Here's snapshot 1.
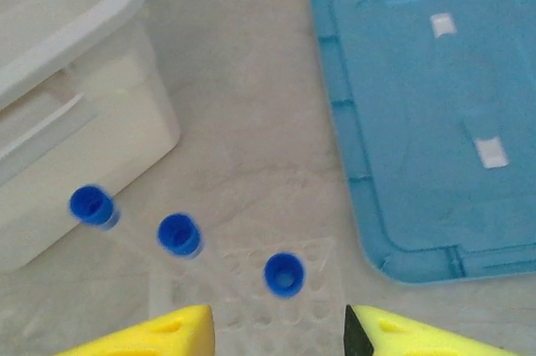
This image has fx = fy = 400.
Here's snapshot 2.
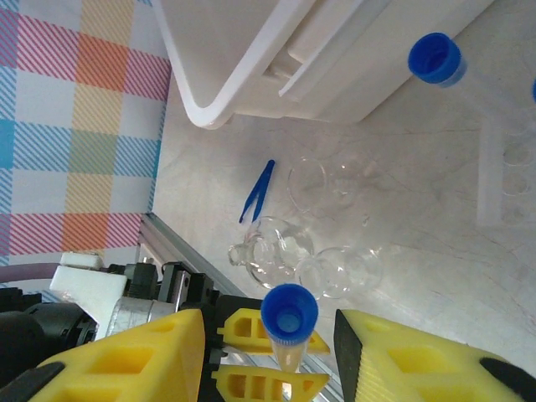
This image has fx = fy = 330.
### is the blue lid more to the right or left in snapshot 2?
right

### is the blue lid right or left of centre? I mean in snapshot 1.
left

